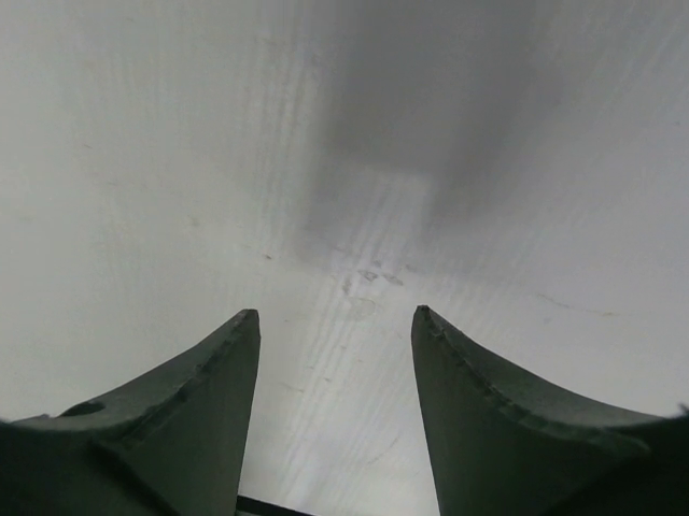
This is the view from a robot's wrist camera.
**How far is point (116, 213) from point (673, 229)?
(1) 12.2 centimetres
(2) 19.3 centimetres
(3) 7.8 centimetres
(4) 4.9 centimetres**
(2) 19.3 centimetres

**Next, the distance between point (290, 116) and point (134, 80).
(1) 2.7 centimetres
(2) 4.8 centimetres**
(2) 4.8 centimetres

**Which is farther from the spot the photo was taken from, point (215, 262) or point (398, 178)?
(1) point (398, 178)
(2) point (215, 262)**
(2) point (215, 262)

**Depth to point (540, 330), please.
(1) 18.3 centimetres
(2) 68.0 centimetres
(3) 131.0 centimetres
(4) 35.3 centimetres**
(1) 18.3 centimetres

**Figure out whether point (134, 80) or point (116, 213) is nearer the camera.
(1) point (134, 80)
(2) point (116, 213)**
(1) point (134, 80)

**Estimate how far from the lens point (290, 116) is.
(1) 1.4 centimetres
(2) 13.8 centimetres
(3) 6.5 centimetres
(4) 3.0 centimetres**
(2) 13.8 centimetres

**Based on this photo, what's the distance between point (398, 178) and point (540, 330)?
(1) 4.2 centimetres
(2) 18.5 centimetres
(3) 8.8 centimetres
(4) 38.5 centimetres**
(3) 8.8 centimetres

